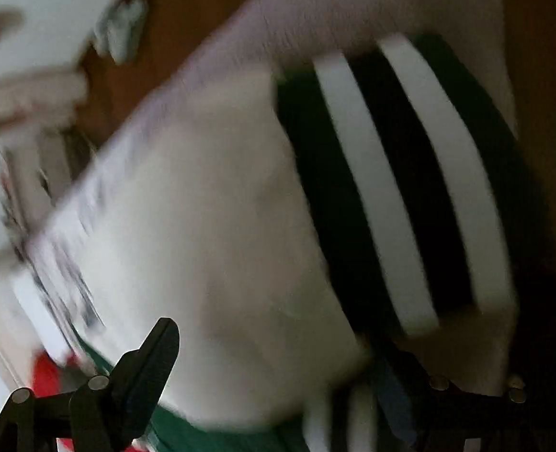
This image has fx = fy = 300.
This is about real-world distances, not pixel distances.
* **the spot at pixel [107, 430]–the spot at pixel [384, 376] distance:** 8.1 centimeters
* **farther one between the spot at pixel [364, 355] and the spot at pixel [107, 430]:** the spot at pixel [364, 355]
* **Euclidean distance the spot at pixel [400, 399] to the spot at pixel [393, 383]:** 0.7 centimeters
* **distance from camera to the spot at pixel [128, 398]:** 6.0 centimeters
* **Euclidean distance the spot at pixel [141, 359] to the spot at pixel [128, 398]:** 1.6 centimeters
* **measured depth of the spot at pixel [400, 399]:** 6.6 centimeters
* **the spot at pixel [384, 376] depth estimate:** 8.1 centimeters
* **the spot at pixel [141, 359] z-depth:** 7.5 centimeters
